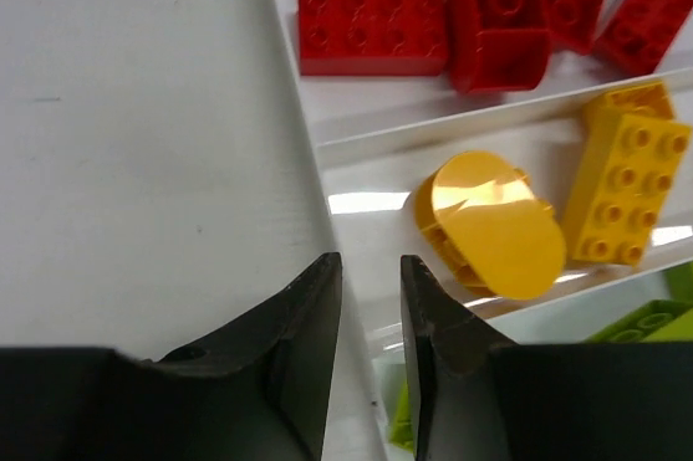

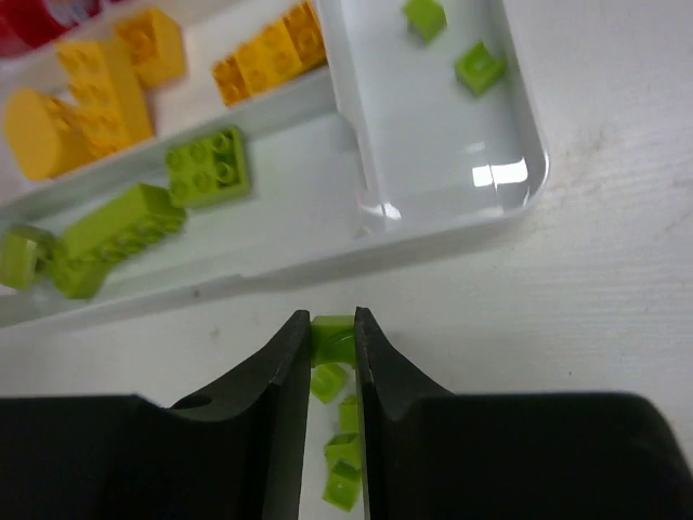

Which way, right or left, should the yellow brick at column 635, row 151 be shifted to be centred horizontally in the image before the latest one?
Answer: left
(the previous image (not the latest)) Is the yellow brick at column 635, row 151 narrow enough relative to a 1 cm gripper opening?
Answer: no
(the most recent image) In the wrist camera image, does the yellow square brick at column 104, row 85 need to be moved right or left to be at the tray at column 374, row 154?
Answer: right
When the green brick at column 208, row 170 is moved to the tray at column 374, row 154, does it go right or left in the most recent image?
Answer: right
